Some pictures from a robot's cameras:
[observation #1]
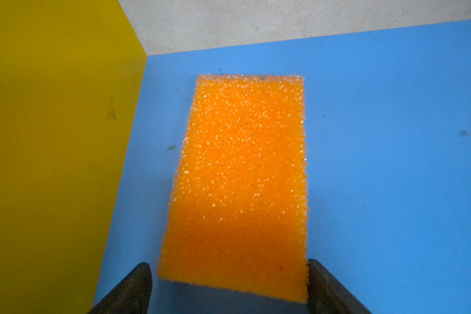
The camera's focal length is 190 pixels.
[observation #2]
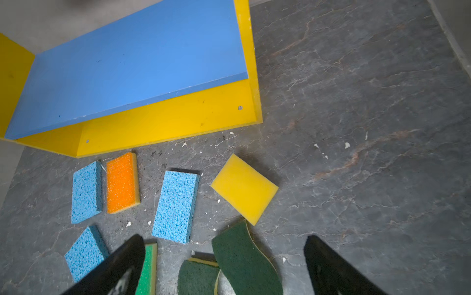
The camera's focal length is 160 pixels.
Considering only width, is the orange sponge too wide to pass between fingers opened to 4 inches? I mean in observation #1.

No.

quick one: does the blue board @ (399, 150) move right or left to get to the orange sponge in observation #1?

left

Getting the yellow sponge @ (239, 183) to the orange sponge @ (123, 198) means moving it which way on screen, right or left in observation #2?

left

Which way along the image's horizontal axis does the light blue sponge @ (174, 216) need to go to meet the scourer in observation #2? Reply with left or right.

right

